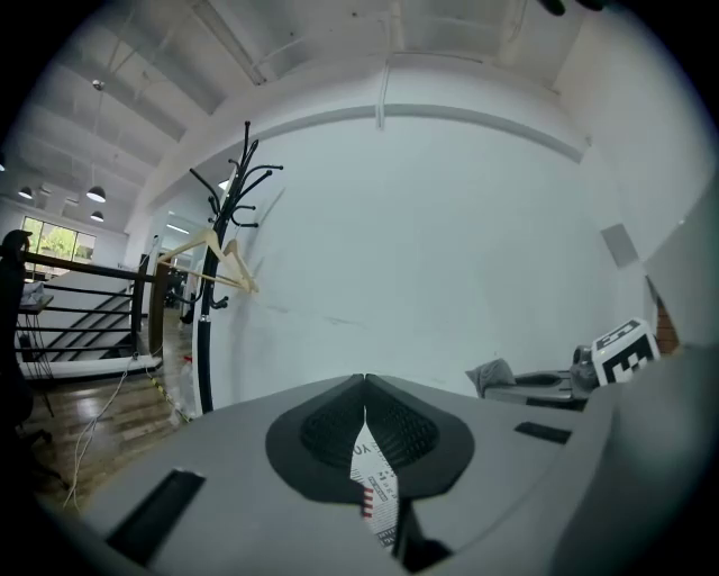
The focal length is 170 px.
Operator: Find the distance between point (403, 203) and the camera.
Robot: 61.8 centimeters
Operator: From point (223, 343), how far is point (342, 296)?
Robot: 71.5 centimeters
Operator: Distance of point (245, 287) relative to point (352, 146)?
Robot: 81.2 centimeters
